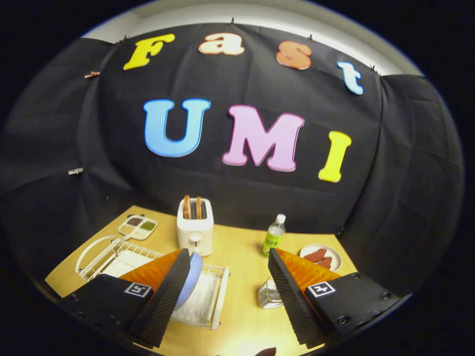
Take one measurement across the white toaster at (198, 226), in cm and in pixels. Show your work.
True span: about 11.3 cm
Edge pixels: (176, 225), (213, 227)
Span in the image = sqrt((213 - 176)^2 + (227 - 225)^2) = 37 px
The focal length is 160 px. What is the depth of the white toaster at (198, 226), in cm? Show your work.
Depth = focal length * true span / span in the image = 160 * 11.3 / 37 = 48.9 cm
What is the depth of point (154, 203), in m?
0.801
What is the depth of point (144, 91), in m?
0.588
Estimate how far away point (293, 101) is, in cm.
62.7
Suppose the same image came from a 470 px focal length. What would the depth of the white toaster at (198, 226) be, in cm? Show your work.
Depth = focal length * true span / span in the image = 470 * 11.3 / 37 = 143.5 cm
